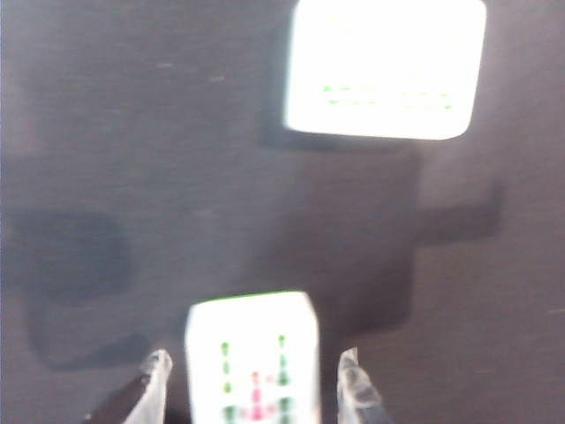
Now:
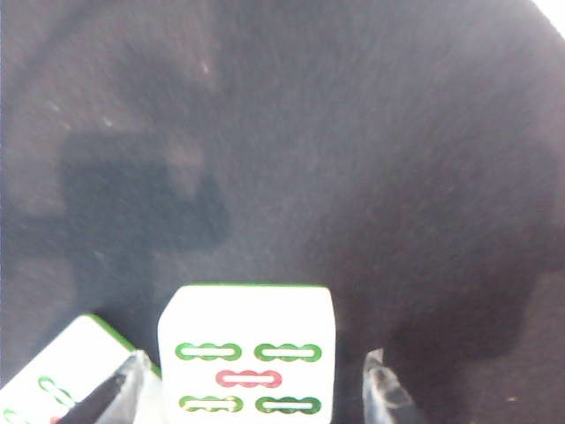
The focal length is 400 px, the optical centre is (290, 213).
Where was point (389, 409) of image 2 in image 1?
on the gripper
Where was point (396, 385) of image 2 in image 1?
on the gripper
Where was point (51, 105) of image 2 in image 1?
[159, 62]
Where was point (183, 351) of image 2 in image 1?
moved
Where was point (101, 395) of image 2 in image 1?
on the gripper
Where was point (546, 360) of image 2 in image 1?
out of view
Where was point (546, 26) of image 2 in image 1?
out of view
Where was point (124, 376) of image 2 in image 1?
on the gripper
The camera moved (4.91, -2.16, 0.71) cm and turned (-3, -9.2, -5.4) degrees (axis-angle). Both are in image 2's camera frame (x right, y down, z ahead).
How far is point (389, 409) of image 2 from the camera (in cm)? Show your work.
Match in image 1: it moves with the camera, so can't triangulate
Estimated depth ≈ 7.9 cm
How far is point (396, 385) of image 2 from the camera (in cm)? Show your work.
Match in image 1: it moves with the camera, so can't triangulate
Estimated depth ≈ 8.4 cm
